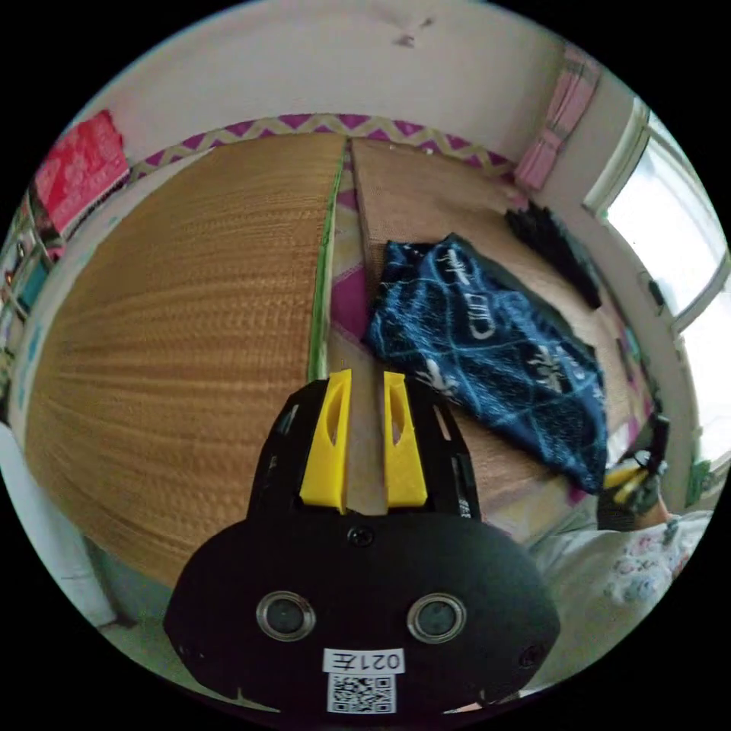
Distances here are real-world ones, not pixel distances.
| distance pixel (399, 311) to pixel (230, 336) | 10 in |
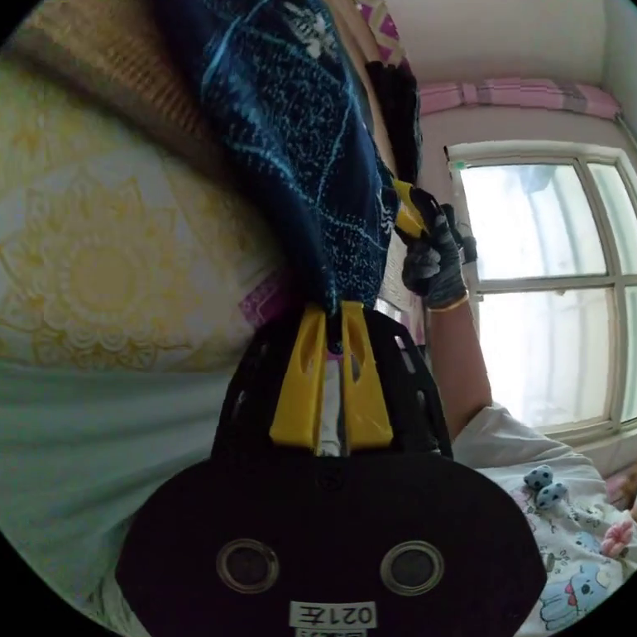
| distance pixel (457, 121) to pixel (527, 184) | 31 in |
